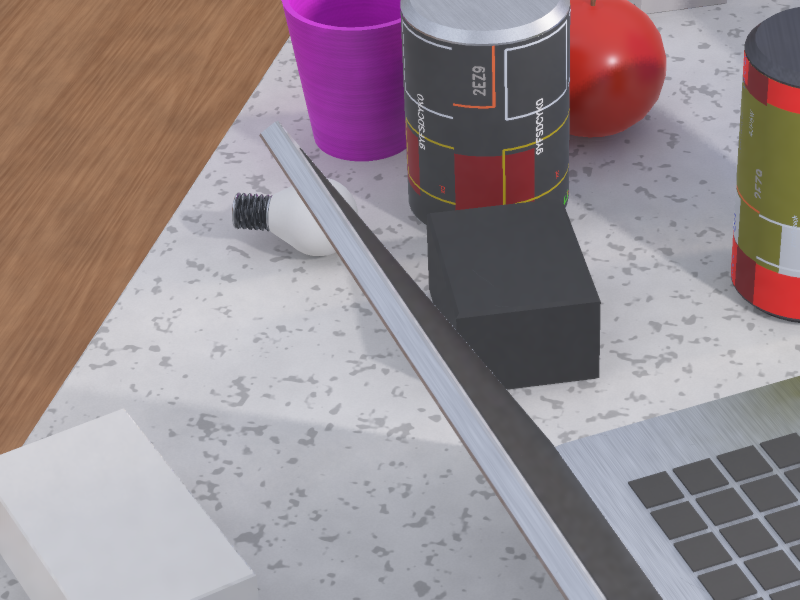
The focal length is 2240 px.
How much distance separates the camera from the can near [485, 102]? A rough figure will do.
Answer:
I'd estimate 965 mm.
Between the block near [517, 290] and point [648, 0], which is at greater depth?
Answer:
Point [648, 0] sits farther back.
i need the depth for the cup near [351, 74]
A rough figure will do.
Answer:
Roughly 1038 mm from the viewpoint.
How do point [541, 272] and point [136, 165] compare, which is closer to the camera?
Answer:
Point [541, 272] is nearer the lens.
